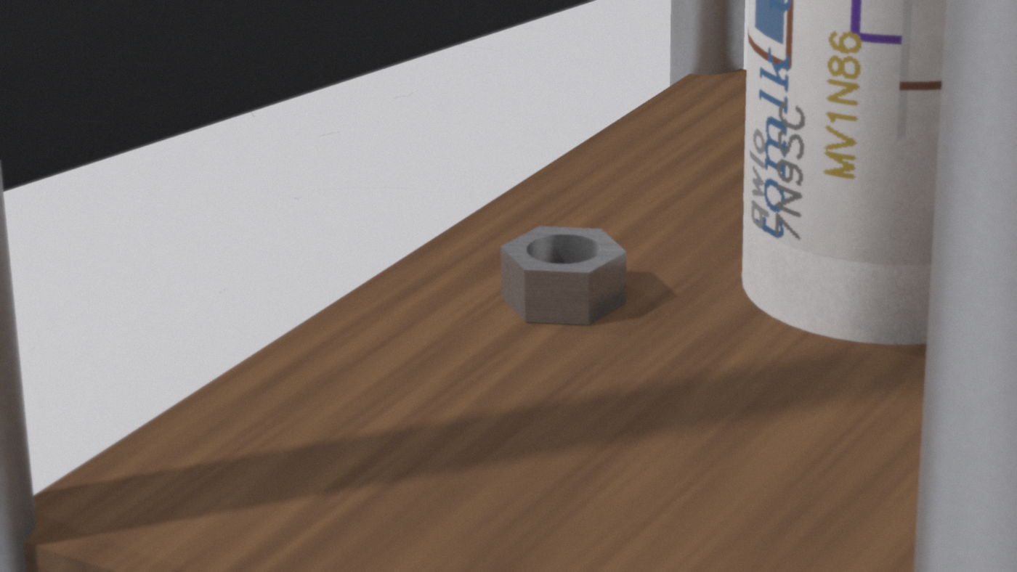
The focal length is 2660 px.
The point at <447, 242> and the nut at <564, 275> are 4.3cm apart.
Measured from the camera, the nut at <564, 275> is 45.7cm away.
Of the point at <860, 313> and the point at <92, 58>, nearest the camera position is the point at <860, 313>.
